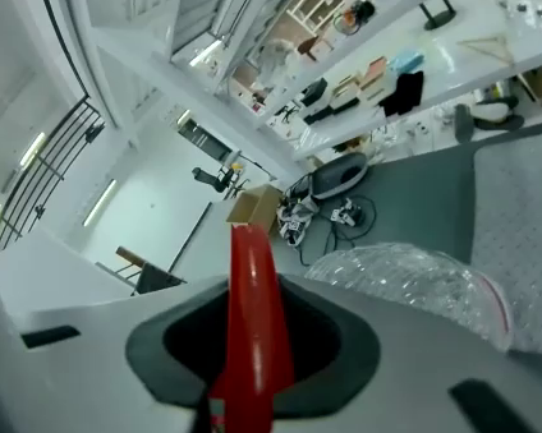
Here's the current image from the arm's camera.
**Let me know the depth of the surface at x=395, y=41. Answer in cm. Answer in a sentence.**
Along the camera's viewing axis, the surface at x=395, y=41 is 222.3 centimeters out.

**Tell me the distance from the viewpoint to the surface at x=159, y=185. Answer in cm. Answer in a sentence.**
Along the camera's viewing axis, the surface at x=159, y=185 is 495.3 centimeters out.

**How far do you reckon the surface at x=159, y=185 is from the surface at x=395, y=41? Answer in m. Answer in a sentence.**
The segment joining the surface at x=159, y=185 and the surface at x=395, y=41 has a length of 6.441 meters.

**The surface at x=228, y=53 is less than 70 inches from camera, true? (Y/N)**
Y

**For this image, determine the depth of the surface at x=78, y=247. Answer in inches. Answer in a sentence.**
The camera sees the surface at x=78, y=247 at a depth of 150.8 inches.

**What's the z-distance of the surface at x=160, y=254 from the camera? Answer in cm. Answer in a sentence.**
The camera is separated from the surface at x=160, y=254 by 500.9 centimeters.

